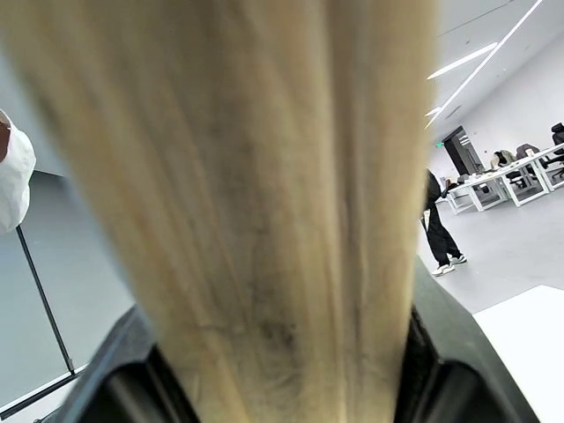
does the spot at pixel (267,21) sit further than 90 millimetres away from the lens no
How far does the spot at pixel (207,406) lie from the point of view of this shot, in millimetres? 63
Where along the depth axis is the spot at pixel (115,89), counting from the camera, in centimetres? 4.1
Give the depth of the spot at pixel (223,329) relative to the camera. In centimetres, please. 5.6
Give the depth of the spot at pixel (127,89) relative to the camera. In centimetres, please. 4.1
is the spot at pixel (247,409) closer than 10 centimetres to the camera yes
